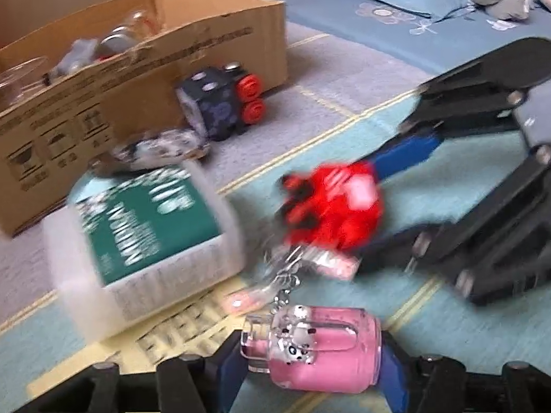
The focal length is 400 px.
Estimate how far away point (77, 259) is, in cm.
13.8
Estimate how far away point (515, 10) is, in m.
0.852
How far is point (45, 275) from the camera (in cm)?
18.4
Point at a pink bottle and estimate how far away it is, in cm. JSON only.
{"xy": [309, 348], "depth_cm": 13.5}
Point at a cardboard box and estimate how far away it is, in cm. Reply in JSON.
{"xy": [24, 156], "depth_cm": 17.9}
